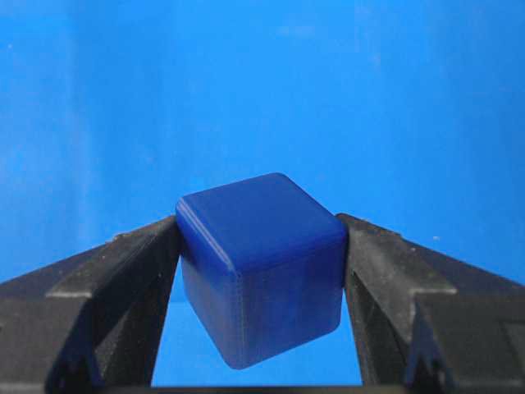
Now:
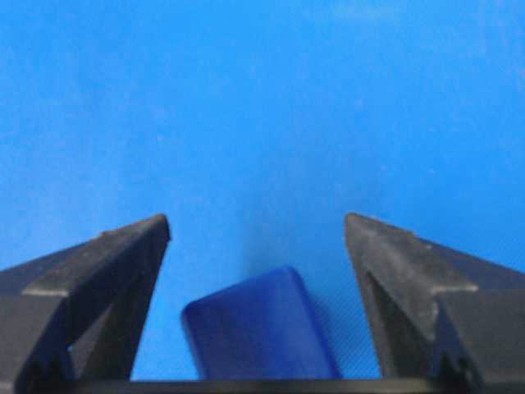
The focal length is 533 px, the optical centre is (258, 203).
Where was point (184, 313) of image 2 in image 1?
moved
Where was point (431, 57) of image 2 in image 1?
[328, 20]
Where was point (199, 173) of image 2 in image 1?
[209, 87]
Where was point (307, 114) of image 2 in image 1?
[263, 54]
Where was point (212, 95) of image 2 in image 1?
[211, 45]
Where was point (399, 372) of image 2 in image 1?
on the gripper
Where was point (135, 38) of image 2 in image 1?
[165, 15]
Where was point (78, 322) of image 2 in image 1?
on the gripper
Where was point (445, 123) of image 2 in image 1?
[336, 55]
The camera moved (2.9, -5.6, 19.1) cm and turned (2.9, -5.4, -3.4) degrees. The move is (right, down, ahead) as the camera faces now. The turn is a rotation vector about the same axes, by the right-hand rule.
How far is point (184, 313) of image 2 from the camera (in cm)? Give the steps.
In image 1: it moved, so can't triangulate
Depth by eye ≈ 15.1 cm
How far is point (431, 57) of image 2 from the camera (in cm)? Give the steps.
In image 1: (328, 20)
Lens distortion: small
Corrected for the turn = (328, 20) rotated by (-2.9, 5.4, 3.4) degrees = (388, 53)
Parallax in x = 388 - 431 = -43 px
Pixels from centre = 388 - 258 = 130 px
Depth = (focal length · move right - pixels from centre · move ahead) / parallax = (533 · 2.9 - 130 · 19.1) / (-43) = (1545.7 - 2483) / (-43) = -937.3 / (-43) = 21.8 cm
